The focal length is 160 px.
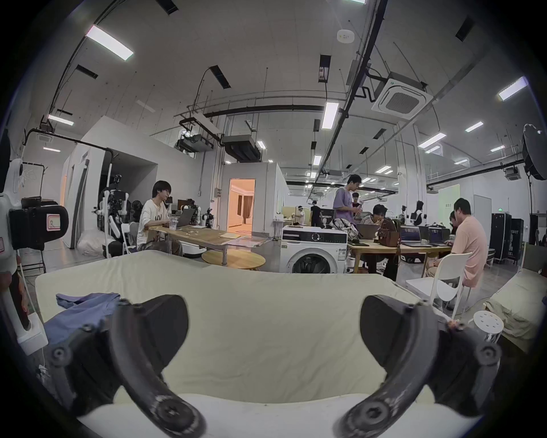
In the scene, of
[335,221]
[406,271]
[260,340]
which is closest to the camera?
[260,340]

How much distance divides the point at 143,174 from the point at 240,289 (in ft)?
18.247

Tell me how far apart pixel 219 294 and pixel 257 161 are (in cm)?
643.1

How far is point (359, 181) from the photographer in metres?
2.112

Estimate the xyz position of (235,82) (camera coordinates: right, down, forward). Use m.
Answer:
(-1.257, -4.484, 3.986)

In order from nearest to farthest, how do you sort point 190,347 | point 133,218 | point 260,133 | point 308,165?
1. point 190,347
2. point 133,218
3. point 260,133
4. point 308,165

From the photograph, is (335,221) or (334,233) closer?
(334,233)

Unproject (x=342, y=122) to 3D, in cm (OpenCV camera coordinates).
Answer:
(183.9, -258.8, 360.7)

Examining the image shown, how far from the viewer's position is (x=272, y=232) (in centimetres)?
642.7

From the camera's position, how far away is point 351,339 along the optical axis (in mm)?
392

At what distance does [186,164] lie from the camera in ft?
17.285

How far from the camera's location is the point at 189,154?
18.989 feet

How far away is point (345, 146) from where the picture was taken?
7.926 metres

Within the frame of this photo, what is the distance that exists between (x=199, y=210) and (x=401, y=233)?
11.685 feet

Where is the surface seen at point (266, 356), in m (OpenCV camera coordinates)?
(-0.020, 0.375, 0.338)

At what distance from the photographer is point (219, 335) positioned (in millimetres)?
406

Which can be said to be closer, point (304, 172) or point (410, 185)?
point (410, 185)

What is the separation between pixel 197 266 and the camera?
1.040m

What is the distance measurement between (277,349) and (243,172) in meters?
6.579

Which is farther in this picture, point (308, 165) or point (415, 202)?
point (308, 165)

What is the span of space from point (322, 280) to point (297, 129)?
7.578 m

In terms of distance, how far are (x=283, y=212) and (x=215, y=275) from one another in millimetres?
6732

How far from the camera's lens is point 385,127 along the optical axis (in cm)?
528.7
